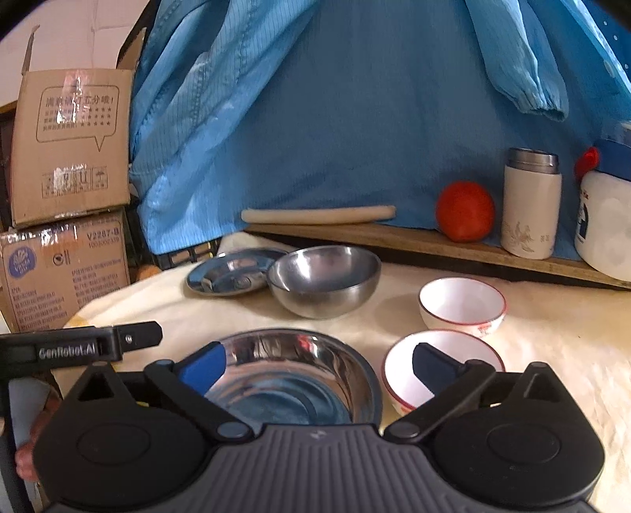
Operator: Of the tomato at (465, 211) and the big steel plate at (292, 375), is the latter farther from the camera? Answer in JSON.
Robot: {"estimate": false}
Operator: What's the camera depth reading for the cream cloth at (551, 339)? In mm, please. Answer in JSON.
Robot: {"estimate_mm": 218}
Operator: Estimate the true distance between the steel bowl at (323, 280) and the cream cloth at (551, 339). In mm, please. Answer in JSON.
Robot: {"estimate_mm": 266}
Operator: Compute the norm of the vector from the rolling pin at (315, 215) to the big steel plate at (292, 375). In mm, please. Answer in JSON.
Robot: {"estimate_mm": 244}
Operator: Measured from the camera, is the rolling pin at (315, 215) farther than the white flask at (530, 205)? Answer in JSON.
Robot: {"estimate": true}
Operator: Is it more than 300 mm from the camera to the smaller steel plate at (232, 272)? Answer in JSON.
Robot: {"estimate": true}
